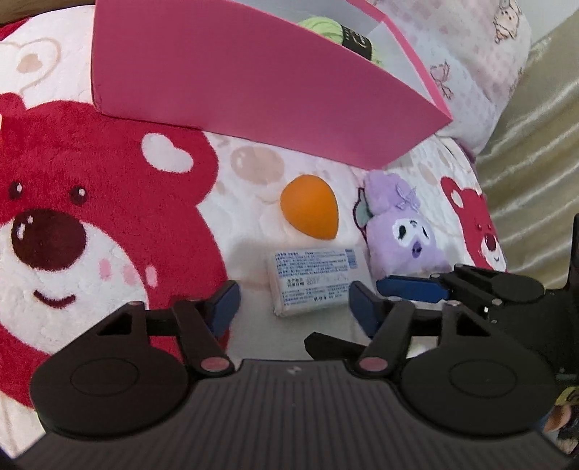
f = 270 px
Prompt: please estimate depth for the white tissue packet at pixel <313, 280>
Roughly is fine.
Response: About 17 cm.

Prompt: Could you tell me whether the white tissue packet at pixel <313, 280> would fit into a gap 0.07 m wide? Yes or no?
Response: Yes.

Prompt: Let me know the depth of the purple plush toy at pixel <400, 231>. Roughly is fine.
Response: About 22 cm.

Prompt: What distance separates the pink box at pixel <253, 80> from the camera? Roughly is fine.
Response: About 15 cm.

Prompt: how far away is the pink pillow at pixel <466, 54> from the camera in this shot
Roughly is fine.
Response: About 33 cm.

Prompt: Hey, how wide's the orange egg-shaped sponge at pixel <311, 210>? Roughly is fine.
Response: About 4 cm.

